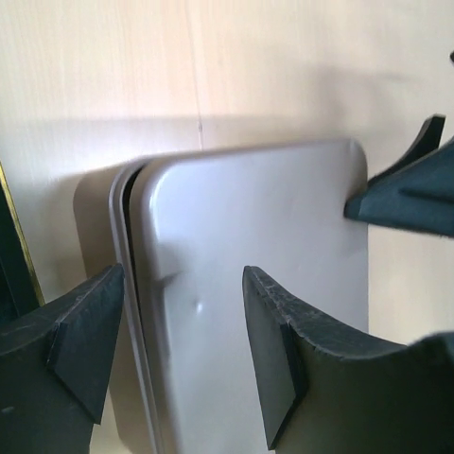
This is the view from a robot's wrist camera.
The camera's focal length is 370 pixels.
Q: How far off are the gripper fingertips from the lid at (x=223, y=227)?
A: 3.8 cm.
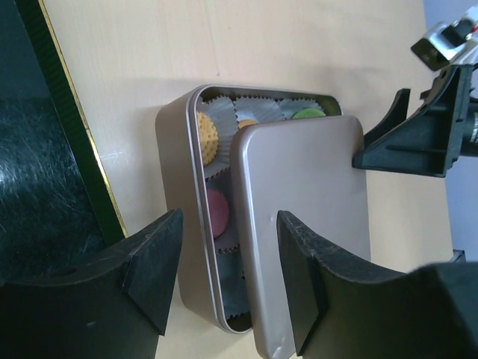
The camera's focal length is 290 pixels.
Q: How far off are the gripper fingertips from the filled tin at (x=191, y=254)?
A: 8.7 cm.
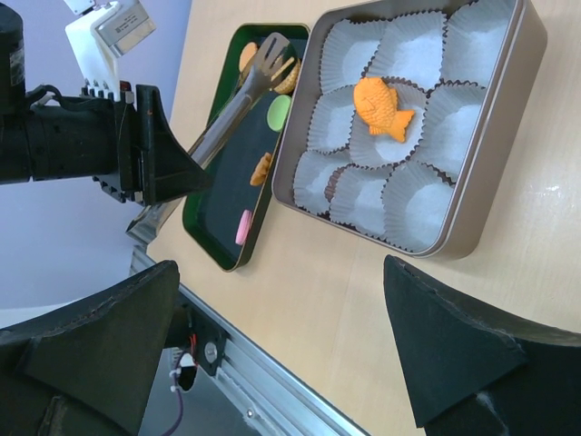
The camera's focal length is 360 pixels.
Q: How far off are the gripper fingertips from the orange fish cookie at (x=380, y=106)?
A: 20.5 cm.
